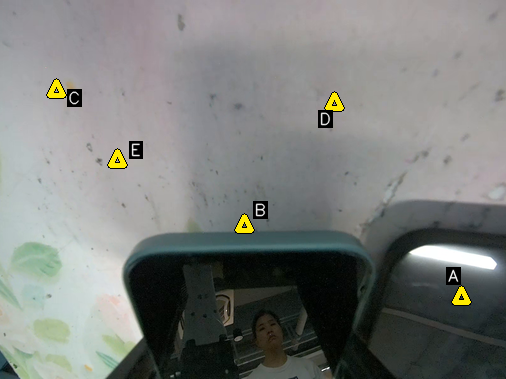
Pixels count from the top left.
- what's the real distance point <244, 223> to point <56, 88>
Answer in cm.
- 8.9 cm
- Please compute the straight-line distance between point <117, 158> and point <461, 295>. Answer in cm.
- 13.0 cm
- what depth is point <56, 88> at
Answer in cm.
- 8.5 cm
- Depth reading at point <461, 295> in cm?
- 6.4 cm
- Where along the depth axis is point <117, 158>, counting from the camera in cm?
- 8.9 cm
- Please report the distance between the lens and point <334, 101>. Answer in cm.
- 6.4 cm
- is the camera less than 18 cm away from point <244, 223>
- yes
